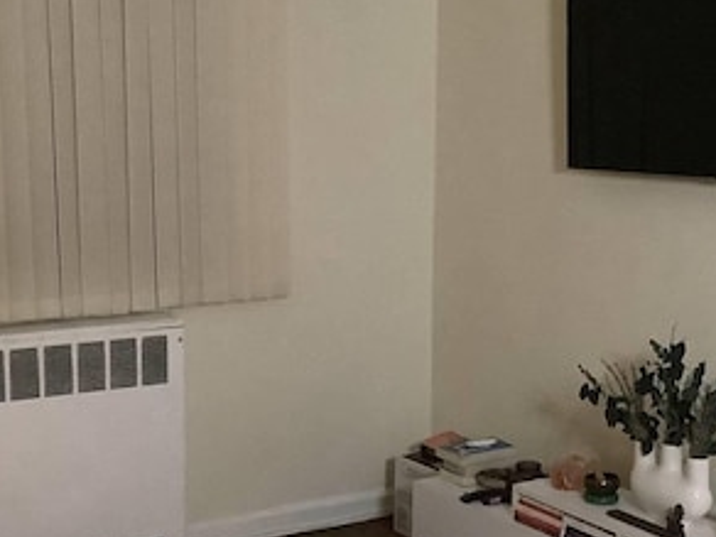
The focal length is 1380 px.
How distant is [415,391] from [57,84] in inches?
65.8

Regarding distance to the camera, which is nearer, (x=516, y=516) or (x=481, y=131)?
(x=516, y=516)

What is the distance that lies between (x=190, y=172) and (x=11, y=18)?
0.69m

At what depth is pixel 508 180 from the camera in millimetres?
4429

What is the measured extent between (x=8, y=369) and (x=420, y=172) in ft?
5.23

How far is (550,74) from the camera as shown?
4.23 m

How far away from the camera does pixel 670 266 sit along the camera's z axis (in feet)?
12.6

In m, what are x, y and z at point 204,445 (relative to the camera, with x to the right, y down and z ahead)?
(-0.49, 0.57, 4.39)

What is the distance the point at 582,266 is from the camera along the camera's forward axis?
415 cm

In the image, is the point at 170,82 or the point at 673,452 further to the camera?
the point at 170,82

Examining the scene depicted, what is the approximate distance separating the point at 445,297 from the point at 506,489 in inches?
36.9

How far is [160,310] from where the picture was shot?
4193 mm

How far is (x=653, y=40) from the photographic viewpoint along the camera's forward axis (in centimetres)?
368

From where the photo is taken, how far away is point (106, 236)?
4.03 m

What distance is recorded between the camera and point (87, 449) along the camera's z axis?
13.1ft

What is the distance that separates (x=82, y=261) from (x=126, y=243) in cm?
14

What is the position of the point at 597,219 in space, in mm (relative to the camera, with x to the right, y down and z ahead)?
(706, -144, 4084)

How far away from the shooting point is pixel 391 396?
15.6 ft

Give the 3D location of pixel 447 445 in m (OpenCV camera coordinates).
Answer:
(0.28, 0.56, 4.34)

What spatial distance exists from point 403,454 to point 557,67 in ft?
4.80
